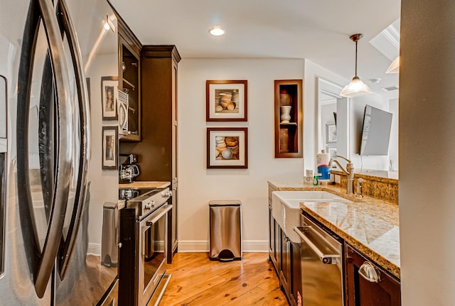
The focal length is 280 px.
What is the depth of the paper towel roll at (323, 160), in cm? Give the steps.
Endpoints: (316, 159), (329, 159)
Physical size ≈ 15.5 cm
Size in the image = 329 − 316 = 13 px
Depth = focal length × physical size / size in the image = 280 × 15.5 / 13 = 333.8 cm
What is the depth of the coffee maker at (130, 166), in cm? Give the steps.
Endpoints: (129, 153), (129, 182)
Physical size ≈ 32.7 cm
Size in the image = 182 − 153 = 29 px
Depth = focal length × physical size / size in the image = 280 × 32.7 / 29 = 315.7 cm
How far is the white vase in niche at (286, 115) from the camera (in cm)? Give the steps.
Endpoints: (286, 105), (286, 123)
Physical size ≈ 23.4 cm
Size in the image = 123 − 105 = 18 px
Depth = focal length × physical size / size in the image = 280 × 23.4 / 18 = 364.0 cm
